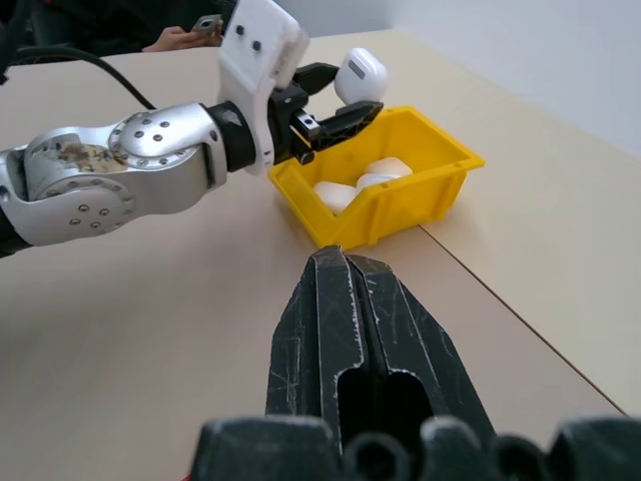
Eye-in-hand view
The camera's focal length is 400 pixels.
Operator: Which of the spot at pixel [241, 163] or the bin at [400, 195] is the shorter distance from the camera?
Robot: The spot at pixel [241, 163]
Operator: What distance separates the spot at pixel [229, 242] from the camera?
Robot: 35.8 cm
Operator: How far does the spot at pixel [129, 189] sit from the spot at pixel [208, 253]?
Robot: 11.6 cm
